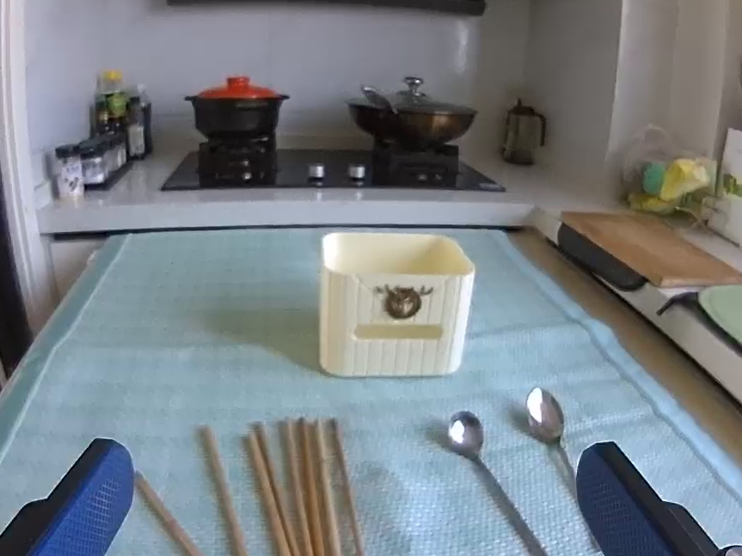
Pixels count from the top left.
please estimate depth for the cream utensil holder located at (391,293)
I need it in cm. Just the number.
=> 54.0
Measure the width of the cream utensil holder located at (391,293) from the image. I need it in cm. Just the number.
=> 15.8
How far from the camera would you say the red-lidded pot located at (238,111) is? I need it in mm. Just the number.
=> 1129
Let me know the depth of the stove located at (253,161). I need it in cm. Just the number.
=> 118.9
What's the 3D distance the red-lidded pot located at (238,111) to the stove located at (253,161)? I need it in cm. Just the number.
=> 12.3
